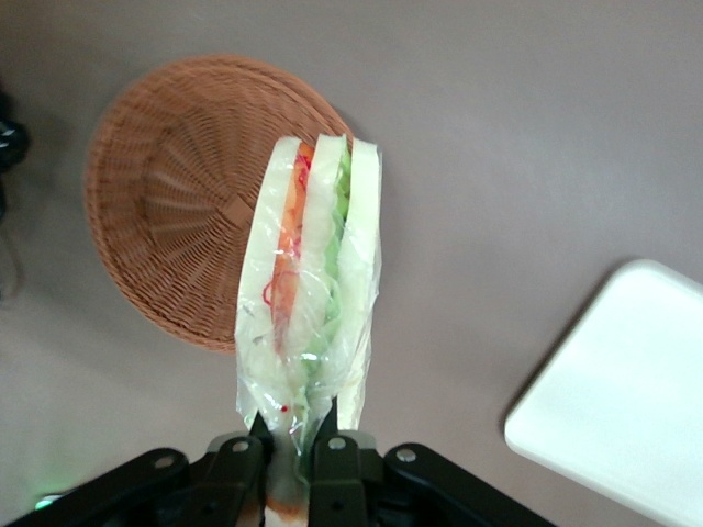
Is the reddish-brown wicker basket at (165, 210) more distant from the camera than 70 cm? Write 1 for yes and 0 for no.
0
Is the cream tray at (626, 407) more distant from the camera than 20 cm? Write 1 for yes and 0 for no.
1
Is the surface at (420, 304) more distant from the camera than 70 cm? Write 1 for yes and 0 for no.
0
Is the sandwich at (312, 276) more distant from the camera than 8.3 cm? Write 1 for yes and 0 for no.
1
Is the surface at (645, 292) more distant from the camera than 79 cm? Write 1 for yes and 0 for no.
0
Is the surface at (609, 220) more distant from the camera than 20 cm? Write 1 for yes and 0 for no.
1
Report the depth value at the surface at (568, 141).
Approx. 42.1 cm.
